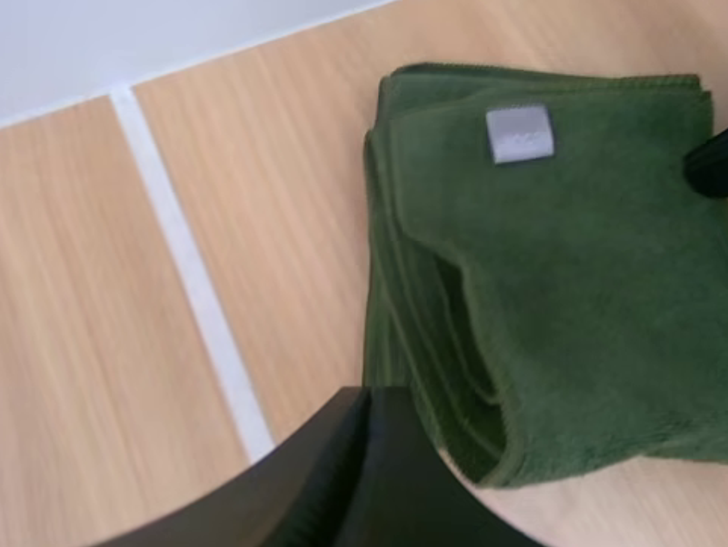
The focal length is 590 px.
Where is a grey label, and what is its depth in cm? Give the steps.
Position in the image: (519, 129)
Endpoints: (489, 138), (552, 129)
Size in the image = sqrt((552 - 489)**2 + (138 - 129)**2) = 64 px
Physical size ~ 3.2 cm
Depth = focal length * physical size / size in the image = 590 * 3.2 / 64 = 29.5 cm
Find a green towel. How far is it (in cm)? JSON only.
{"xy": [566, 314], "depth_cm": 26.8}
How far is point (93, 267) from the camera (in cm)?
27.6
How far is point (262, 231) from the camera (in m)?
0.289
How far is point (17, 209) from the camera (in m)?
0.280
